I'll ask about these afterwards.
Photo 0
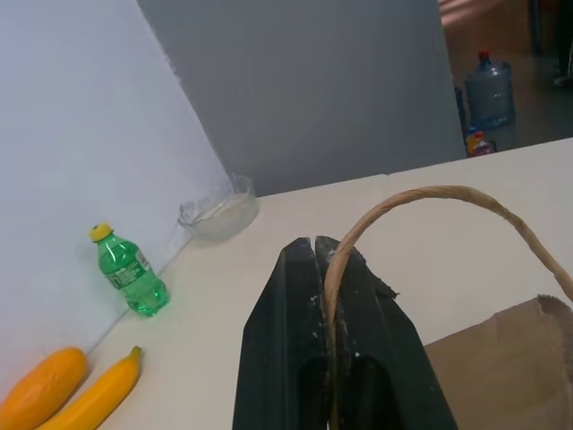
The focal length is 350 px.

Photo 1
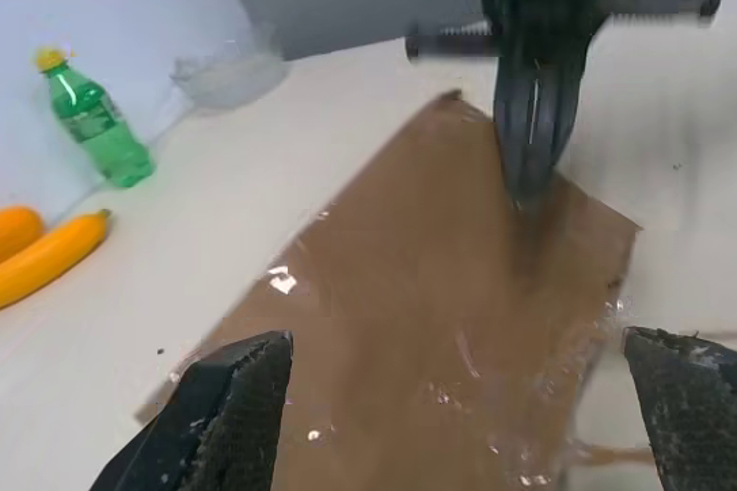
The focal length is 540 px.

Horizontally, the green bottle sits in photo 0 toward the left.
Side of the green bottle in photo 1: left.
